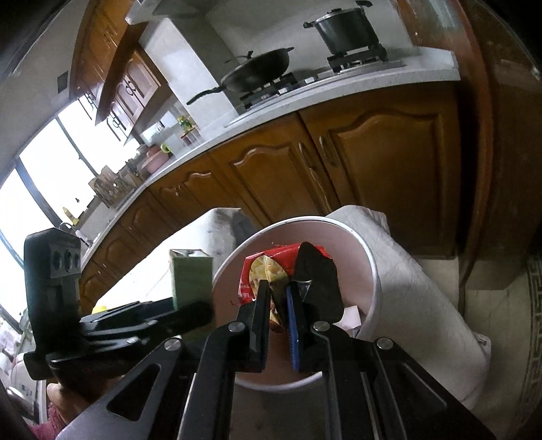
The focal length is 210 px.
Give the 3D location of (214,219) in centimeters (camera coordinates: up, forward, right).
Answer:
(2.9, 44.9, -13.4)

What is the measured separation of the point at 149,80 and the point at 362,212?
4.403 feet

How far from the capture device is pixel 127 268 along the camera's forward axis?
120.2 cm

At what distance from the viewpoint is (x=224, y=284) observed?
0.260 meters

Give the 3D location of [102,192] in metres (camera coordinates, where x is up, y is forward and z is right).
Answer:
(0.334, 1.290, -1.449)

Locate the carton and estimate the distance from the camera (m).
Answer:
(192,278), 0.140 m

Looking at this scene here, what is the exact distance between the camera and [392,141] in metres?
0.450

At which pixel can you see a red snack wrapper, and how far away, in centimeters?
(271, 271), 12.2 centimeters

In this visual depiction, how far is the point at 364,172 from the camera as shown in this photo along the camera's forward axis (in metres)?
0.571

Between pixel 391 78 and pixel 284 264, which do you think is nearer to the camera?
pixel 284 264

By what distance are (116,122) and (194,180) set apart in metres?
1.270

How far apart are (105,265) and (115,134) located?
4.255 ft

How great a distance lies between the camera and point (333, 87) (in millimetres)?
398

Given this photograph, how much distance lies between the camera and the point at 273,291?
115 mm

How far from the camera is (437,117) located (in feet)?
1.086

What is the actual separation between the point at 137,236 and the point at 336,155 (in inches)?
55.14

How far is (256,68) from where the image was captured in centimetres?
62.0

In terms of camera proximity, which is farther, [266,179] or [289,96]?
[266,179]
